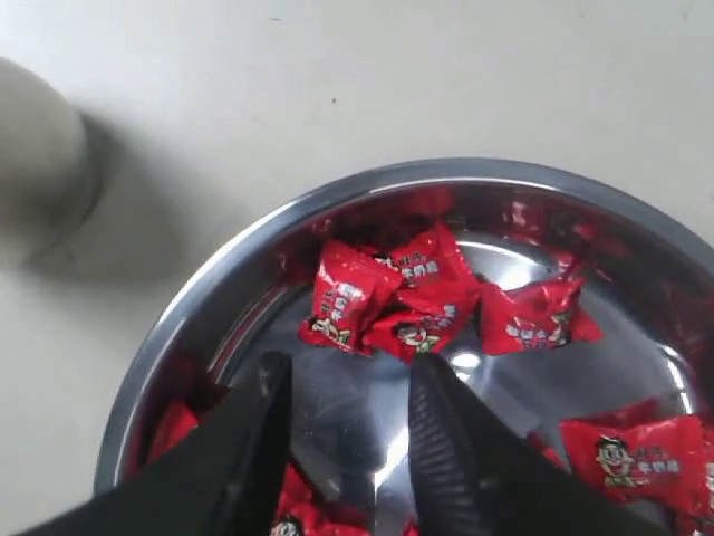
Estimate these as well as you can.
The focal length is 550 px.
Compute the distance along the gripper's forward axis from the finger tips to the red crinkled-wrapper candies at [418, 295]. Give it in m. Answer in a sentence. Only counting the approach direction, the red crinkled-wrapper candies at [418, 295] is forward of the fingertip plane by 0.068 m.
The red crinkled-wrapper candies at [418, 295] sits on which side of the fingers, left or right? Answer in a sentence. In this image, the red crinkled-wrapper candies at [418, 295] sits on the gripper's right.
